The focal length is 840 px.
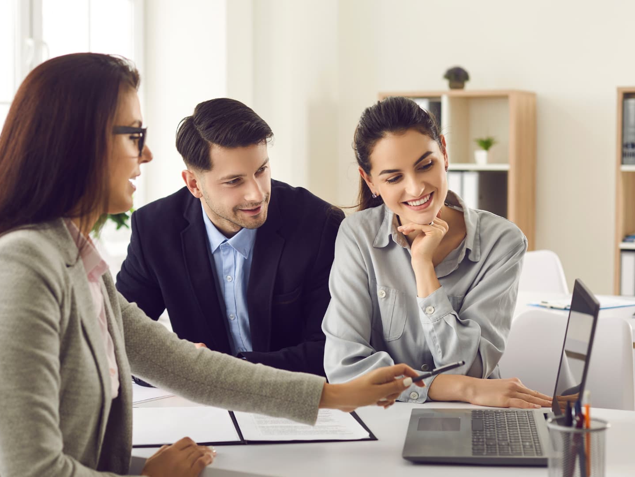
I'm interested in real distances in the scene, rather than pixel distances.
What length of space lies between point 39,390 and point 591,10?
423cm

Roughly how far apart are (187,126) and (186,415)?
890 millimetres

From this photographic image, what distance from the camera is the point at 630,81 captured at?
453 centimetres

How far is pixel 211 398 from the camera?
1.46m

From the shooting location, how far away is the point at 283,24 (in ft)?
15.3

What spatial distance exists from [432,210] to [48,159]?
977mm

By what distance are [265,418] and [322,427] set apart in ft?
0.43

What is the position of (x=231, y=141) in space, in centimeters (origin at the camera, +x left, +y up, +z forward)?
(22, 25, 213)

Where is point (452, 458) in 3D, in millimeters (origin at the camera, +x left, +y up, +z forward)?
(-209, -341, 1301)

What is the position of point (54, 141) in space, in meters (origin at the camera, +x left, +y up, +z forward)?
(0.37, 0.13, 1.16)

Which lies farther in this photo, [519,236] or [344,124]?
[344,124]

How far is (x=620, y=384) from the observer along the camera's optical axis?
6.59 ft

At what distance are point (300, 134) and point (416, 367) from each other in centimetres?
306

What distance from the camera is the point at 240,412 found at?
1625 millimetres

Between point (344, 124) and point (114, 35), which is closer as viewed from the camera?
point (114, 35)

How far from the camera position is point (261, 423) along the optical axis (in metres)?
1.55

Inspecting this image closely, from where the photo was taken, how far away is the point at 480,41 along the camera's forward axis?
484 cm

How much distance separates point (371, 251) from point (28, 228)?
935 mm

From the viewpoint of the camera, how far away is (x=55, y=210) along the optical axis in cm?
118

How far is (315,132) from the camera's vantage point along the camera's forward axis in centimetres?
500

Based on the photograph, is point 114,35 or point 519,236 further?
point 114,35

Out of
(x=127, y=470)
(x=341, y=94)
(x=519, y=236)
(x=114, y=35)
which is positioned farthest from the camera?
(x=341, y=94)

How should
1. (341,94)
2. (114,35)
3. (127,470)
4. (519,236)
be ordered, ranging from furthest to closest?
(341,94), (114,35), (519,236), (127,470)
